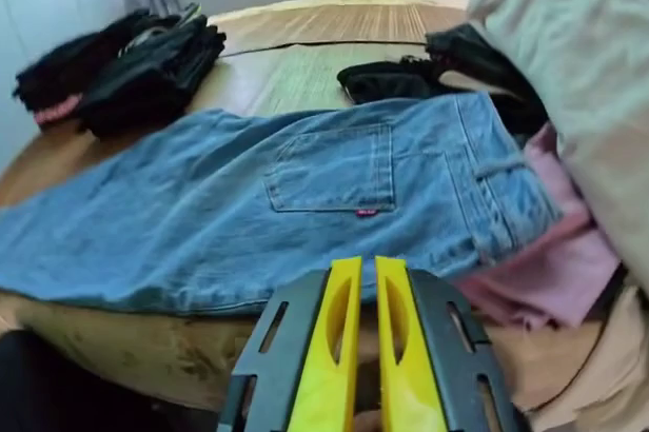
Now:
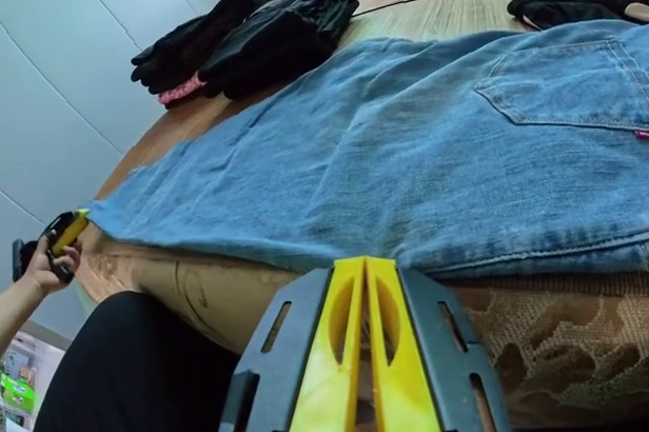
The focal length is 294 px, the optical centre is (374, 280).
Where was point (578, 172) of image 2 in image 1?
[302, 250]
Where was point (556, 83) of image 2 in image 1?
[321, 169]
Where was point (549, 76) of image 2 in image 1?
[319, 161]
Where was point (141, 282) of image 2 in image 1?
[23, 320]
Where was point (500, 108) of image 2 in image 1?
[271, 195]
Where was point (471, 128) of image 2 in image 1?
[248, 209]
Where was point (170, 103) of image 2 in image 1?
[43, 124]
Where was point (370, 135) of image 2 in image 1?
[183, 213]
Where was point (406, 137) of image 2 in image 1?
[207, 216]
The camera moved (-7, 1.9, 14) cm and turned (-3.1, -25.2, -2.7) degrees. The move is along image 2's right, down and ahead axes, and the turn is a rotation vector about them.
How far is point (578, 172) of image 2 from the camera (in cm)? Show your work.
Match in image 1: (302, 250)
Lens distortion: too large to triangulate
Estimated depth ≈ 15.2 cm
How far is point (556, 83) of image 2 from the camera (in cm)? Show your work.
Match in image 1: (321, 169)
Lens distortion: too large to triangulate
Estimated depth ≈ 20.1 cm
